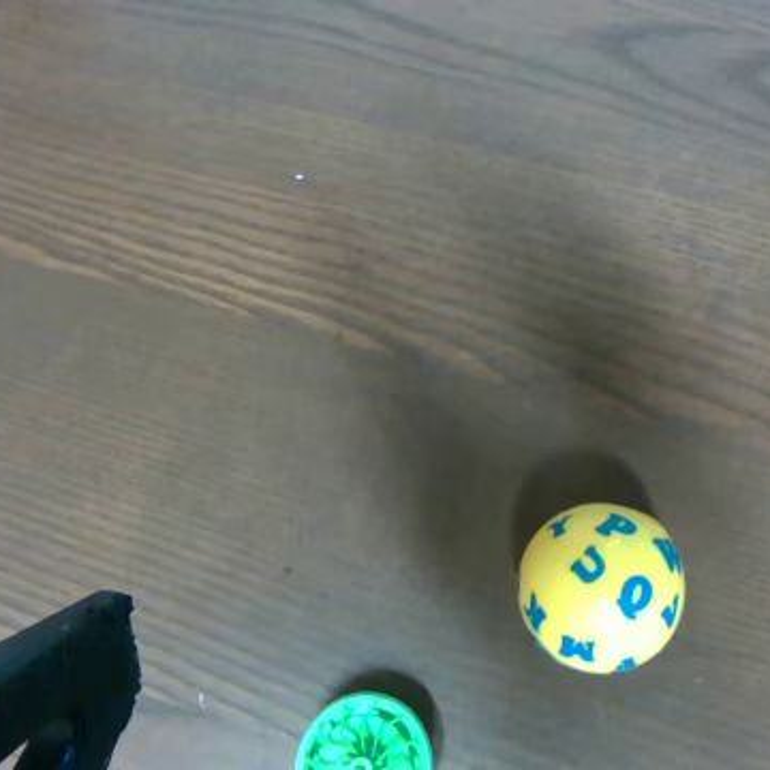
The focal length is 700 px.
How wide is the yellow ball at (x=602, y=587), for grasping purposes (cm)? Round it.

My estimate is 6 cm.

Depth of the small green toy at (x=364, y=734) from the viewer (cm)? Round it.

Around 26 cm.

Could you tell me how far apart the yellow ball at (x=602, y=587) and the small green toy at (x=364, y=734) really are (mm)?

Best guess: 108 mm.

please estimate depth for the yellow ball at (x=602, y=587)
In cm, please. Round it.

Approximately 25 cm.

